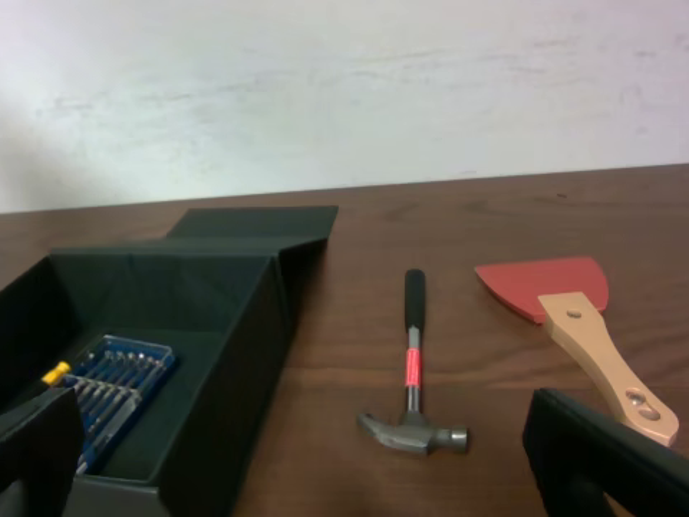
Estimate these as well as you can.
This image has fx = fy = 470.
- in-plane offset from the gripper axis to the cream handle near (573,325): Right: 18.8 centimetres / down: 10.5 centimetres
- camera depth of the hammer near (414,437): 26.8 centimetres
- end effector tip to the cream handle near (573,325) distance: 29.4 centimetres
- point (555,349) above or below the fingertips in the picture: Above
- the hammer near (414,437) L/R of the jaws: Right
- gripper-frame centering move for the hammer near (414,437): Right: 6.5 centimetres / down: 13.5 centimetres
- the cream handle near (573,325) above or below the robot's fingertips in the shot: Above
